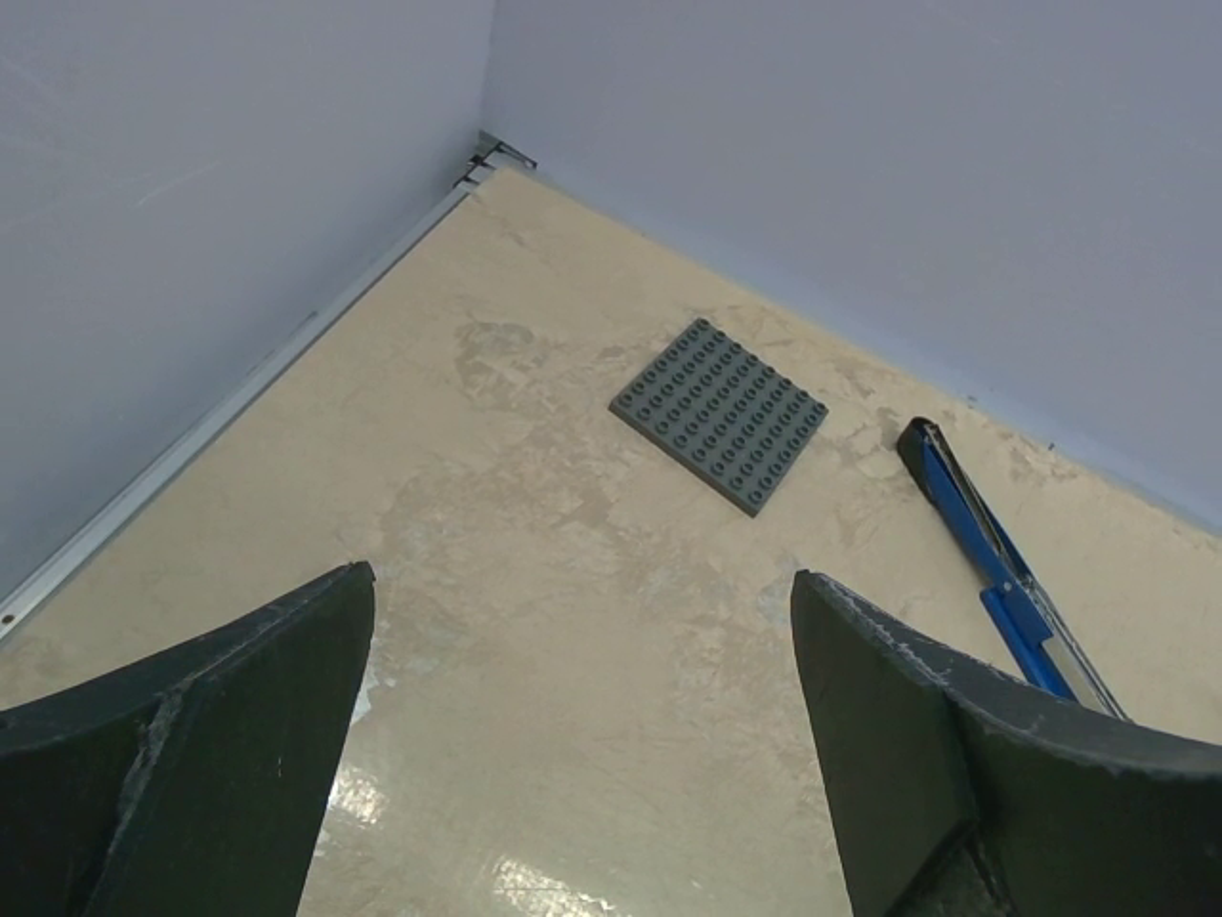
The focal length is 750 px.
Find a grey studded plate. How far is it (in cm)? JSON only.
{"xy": [707, 402], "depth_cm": 54.6}
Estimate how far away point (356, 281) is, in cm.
53.4
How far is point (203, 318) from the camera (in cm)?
44.5
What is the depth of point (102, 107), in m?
0.318
